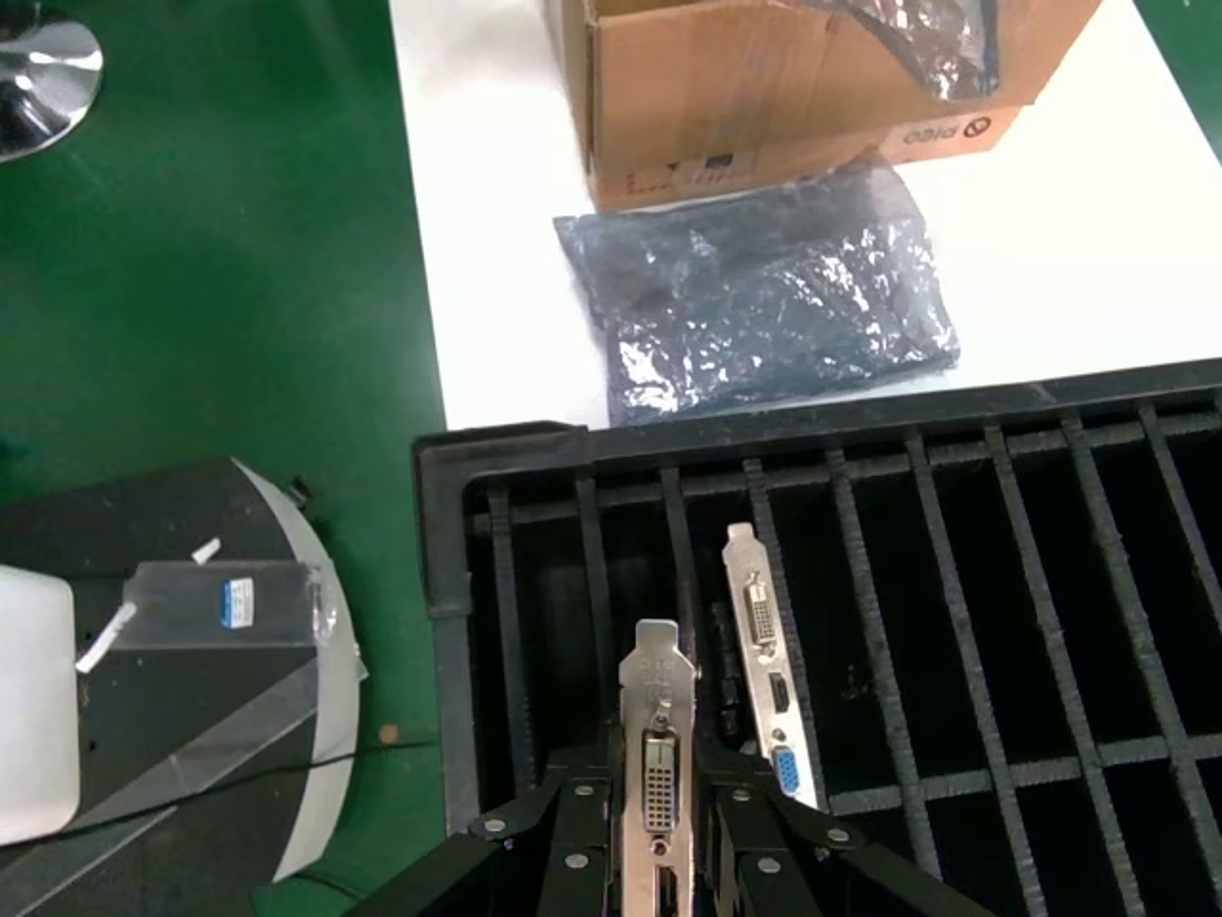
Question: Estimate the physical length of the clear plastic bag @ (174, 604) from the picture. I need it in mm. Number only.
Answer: 235

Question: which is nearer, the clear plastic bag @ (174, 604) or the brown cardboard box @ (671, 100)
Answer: brown cardboard box

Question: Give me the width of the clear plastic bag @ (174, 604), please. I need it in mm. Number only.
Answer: 99

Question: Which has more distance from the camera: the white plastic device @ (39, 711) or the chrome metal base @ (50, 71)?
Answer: chrome metal base

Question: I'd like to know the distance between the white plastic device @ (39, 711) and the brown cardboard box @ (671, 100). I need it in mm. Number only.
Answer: 865

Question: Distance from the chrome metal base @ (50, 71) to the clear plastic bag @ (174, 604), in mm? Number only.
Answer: 1208

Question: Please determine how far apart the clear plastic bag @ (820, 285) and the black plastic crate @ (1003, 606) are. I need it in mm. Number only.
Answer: 226

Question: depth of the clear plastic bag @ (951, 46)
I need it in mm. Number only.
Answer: 287

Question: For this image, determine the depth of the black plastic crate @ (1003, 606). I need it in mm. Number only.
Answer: 353

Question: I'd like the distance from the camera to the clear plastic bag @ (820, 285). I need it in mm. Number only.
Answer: 477

